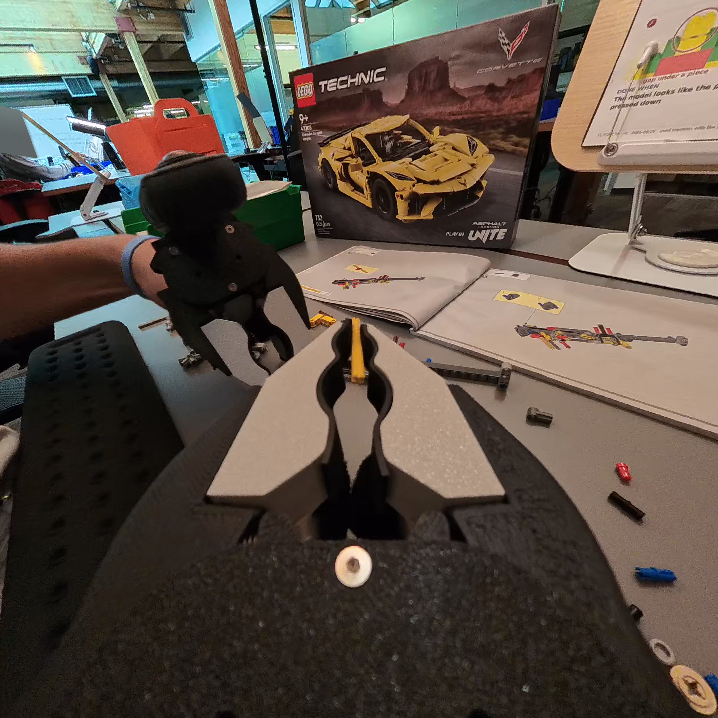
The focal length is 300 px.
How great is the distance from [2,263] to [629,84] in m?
0.593

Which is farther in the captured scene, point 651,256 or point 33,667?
point 651,256

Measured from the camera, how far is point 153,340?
0.382 metres

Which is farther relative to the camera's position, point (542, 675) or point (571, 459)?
point (571, 459)

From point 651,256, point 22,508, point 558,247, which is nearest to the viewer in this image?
point 22,508

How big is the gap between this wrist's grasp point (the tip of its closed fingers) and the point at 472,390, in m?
0.149

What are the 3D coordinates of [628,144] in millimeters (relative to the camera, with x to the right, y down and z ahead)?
(271, -215, 302)

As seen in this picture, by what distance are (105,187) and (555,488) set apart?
2.950 m

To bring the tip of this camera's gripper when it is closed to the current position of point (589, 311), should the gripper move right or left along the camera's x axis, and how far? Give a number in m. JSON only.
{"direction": "right", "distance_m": 0.246}

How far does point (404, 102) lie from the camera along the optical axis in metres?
0.438

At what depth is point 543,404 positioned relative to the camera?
236 mm

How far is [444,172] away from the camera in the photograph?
1.513ft

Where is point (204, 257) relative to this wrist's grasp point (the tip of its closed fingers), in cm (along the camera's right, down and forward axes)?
(-10.7, -5.6, 5.9)

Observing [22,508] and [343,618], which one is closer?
[343,618]

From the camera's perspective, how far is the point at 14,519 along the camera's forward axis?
0.187 meters

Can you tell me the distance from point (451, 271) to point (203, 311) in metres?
0.322

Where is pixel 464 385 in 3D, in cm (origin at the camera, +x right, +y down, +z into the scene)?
(9.2, 2.3, 26.3)

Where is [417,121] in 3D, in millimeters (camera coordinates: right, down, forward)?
(86, -349, 442)

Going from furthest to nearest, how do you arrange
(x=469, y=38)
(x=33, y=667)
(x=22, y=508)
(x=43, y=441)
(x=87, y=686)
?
1. (x=469, y=38)
2. (x=43, y=441)
3. (x=22, y=508)
4. (x=33, y=667)
5. (x=87, y=686)

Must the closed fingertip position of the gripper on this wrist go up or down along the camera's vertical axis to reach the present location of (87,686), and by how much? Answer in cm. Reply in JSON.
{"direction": "down", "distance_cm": 5.7}

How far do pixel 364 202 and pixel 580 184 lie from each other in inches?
76.96

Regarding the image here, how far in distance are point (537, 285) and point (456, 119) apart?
0.262m

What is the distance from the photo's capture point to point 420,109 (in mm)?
432

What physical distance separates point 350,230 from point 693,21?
0.460 metres

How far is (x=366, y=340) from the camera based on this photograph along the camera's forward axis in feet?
0.399

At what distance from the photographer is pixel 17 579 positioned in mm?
159

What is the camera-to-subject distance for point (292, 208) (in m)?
0.581
